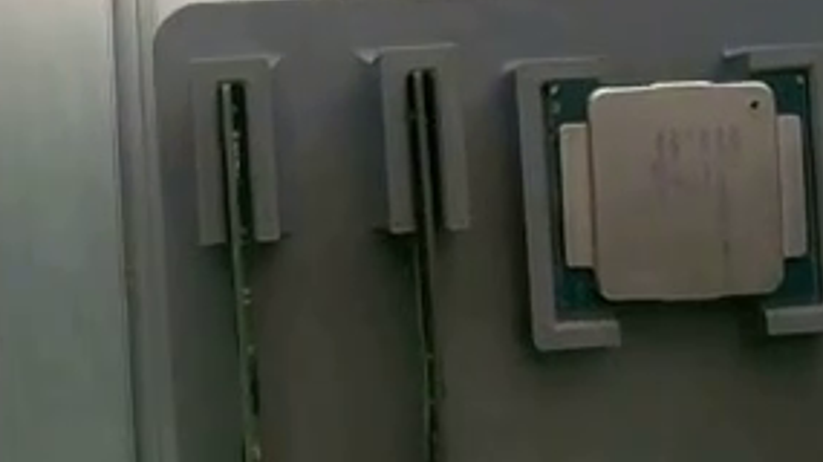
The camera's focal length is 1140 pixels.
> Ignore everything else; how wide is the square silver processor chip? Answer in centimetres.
approximately 3.8 centimetres
